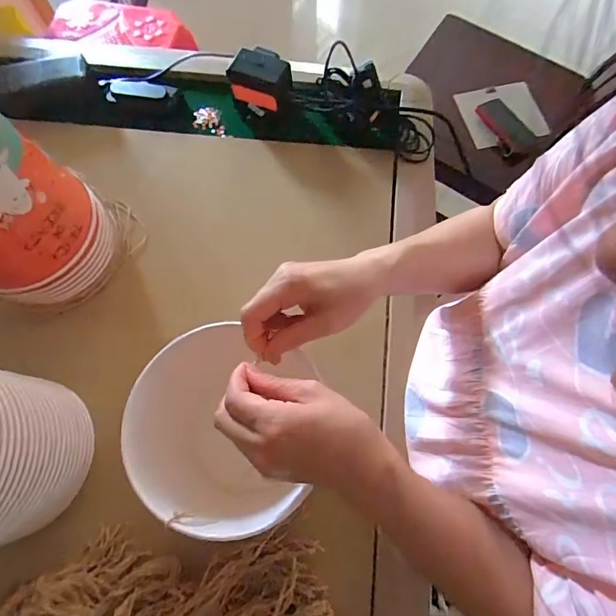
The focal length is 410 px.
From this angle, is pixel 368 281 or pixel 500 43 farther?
pixel 500 43

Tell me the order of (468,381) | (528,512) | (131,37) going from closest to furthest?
(528,512), (468,381), (131,37)

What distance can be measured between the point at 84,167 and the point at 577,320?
1.906 feet

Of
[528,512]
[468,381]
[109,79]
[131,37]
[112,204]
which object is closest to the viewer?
[528,512]

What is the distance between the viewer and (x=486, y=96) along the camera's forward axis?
1.011m

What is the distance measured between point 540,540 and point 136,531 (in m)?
0.363

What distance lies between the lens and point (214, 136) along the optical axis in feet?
1.873

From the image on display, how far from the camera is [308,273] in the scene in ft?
1.028

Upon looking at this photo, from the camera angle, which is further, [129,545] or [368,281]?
[129,545]

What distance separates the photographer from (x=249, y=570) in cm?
39.2

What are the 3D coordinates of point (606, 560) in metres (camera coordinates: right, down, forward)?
(0.167, 0.141, 0.228)

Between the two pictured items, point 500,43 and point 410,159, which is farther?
point 500,43

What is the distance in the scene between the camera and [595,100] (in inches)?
34.63

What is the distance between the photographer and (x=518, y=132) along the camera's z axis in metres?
0.966

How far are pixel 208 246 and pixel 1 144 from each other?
9.72 inches

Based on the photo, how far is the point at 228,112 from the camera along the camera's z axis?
1.937ft

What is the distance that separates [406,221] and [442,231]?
17.0 cm

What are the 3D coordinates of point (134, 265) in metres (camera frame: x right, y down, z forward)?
(-0.222, -0.055, 0.521)

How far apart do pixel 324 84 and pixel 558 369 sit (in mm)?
447

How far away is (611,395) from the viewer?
0.254 meters

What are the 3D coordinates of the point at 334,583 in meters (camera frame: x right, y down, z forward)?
(0.027, 0.274, 0.406)

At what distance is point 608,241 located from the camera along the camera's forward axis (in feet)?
0.881

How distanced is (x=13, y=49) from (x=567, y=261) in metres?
0.800
